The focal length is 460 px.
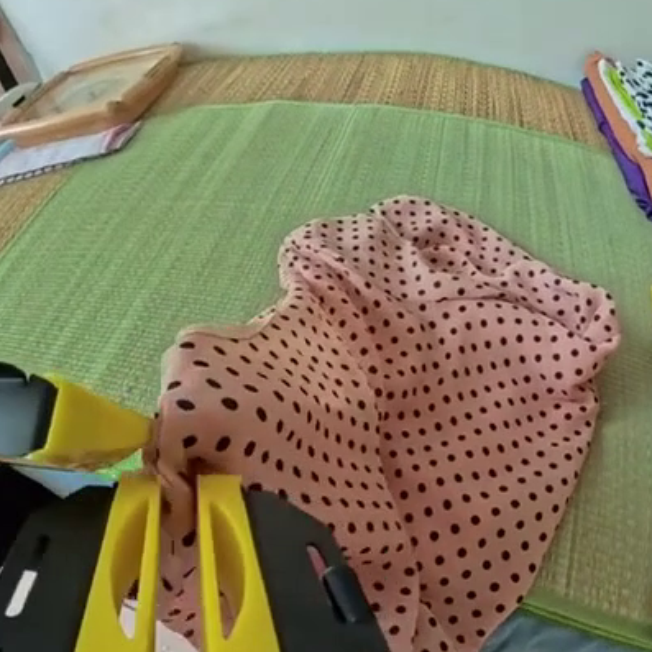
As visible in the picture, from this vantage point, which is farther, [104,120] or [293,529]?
[104,120]

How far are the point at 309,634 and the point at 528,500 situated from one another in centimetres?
31.1

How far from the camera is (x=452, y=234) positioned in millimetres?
544

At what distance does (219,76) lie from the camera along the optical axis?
3.210 ft

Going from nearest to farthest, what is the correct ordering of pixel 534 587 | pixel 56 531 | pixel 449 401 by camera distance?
pixel 56 531
pixel 534 587
pixel 449 401

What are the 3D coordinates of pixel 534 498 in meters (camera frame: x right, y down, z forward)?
(0.166, 0.116, 0.330)

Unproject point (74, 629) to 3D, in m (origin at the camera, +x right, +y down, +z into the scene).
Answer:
(-0.039, 0.048, 0.054)

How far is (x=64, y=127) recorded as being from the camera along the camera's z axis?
2.766 ft

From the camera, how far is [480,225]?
0.562m

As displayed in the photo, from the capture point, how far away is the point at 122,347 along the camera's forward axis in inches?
18.78

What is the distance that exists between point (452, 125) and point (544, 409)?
0.546 meters

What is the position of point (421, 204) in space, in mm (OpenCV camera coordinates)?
(117, -148, 573)

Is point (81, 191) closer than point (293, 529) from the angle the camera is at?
No

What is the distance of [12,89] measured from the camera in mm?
1002

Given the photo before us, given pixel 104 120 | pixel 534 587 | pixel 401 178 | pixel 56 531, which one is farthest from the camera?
pixel 104 120

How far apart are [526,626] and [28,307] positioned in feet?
2.180

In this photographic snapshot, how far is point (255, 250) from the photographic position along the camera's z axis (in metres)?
0.569

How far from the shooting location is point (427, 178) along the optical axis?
2.164 feet

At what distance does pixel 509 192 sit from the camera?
0.641 metres

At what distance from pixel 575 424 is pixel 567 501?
0.066m

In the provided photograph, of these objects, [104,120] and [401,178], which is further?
[104,120]

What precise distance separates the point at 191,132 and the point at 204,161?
130 mm

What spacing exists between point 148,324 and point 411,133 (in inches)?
20.26
